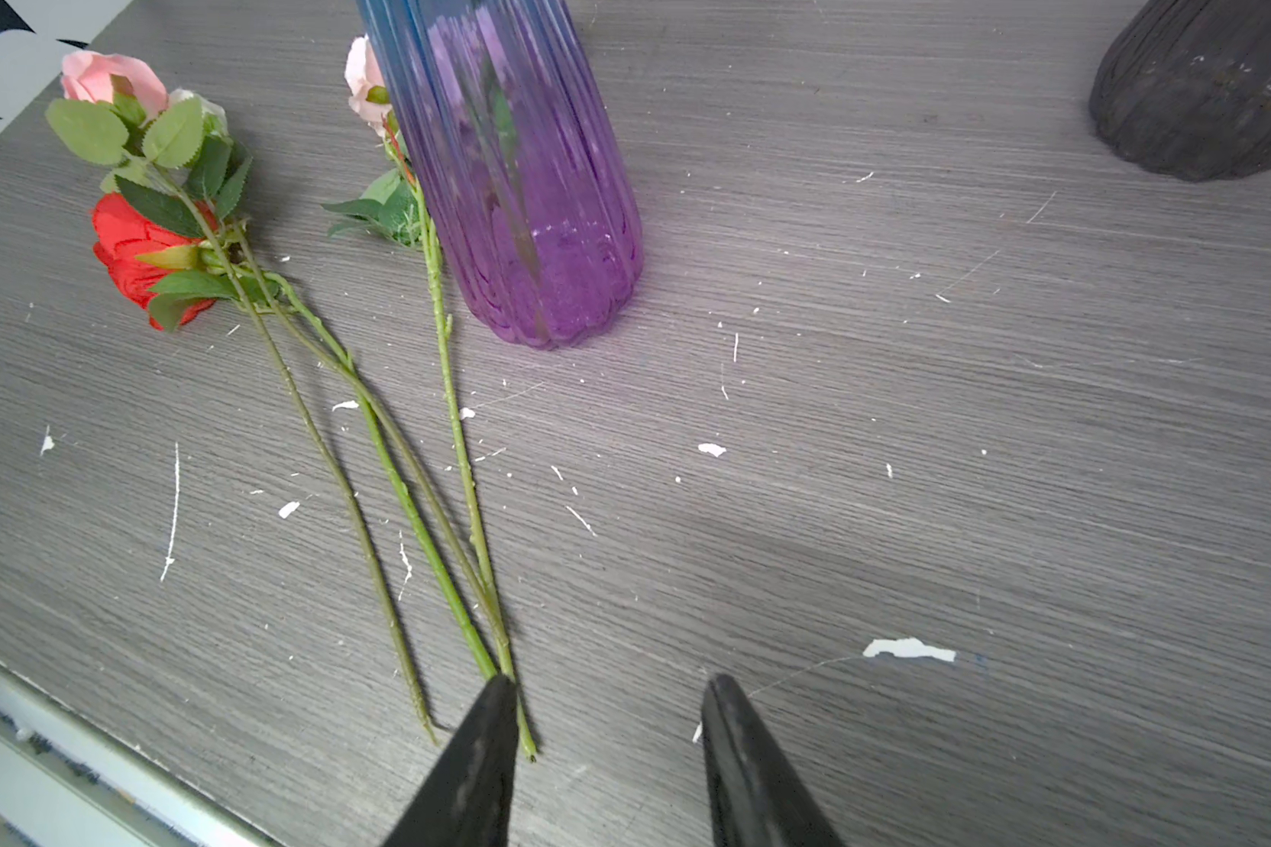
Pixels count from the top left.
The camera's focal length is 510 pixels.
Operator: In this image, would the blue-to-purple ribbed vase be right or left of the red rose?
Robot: Right.
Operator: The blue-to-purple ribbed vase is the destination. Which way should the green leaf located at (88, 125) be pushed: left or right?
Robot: Right.
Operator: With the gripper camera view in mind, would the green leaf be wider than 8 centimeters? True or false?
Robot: False.
